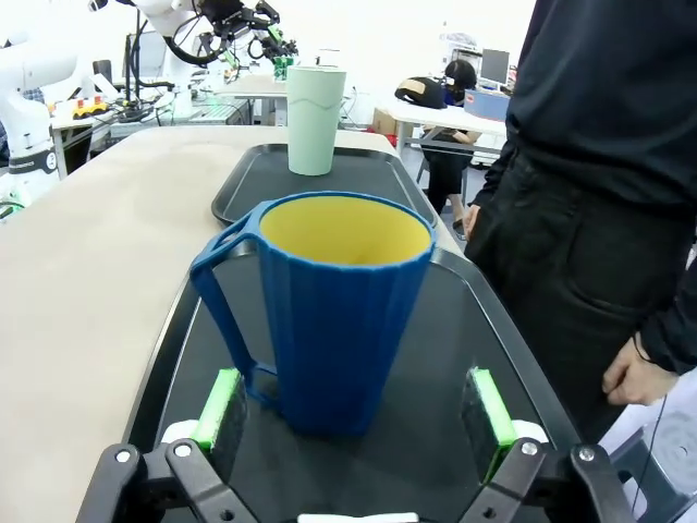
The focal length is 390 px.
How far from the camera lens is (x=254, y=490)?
0.573ft

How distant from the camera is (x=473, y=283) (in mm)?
356

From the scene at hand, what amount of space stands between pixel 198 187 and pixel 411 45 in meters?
4.613

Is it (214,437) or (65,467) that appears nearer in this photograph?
(214,437)

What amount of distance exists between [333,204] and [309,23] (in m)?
4.616

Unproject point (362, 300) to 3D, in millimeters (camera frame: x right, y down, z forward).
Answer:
(4, 11, 145)

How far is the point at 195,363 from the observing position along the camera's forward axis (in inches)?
9.64

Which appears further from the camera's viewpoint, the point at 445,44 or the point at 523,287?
the point at 445,44

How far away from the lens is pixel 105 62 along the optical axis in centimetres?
305.0

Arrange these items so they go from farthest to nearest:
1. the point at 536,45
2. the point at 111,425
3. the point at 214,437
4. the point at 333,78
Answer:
the point at 333,78 → the point at 536,45 → the point at 111,425 → the point at 214,437

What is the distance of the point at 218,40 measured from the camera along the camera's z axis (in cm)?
67.6

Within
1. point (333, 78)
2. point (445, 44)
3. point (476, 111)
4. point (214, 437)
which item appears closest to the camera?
point (214, 437)

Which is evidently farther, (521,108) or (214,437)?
(521,108)

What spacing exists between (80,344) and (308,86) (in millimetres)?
424

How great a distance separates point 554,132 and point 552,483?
38.8 centimetres

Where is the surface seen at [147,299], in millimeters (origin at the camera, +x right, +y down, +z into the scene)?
(-170, 25, 301)

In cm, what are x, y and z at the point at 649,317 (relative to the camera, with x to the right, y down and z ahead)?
(31.0, 5.0, 32.1)

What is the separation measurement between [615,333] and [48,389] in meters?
0.511

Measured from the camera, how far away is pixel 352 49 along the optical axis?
4126mm

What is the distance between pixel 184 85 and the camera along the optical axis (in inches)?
60.50

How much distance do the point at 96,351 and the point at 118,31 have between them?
175.63 inches

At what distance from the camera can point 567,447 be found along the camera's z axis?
0.200 metres

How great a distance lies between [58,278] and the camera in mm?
309
